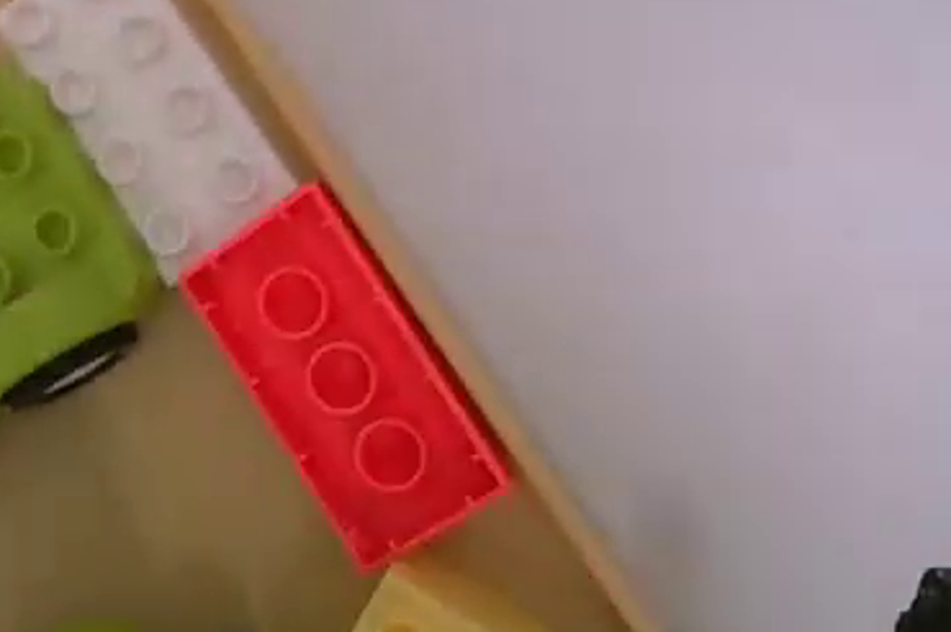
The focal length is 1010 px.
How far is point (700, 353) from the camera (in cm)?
18.4
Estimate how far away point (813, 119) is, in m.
0.178
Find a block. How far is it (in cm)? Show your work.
Pixel: (93, 29)
Edges: (80, 141), (208, 54)
Size in the image = √((208 − 80)² + (141 − 54)²) = 155 px
Real size ≈ 3.0 cm
Distance from the camera = focal length × real size ÷ size in the image = 1010 × 3.0 ÷ 155 = 19.5 cm
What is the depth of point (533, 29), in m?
0.187
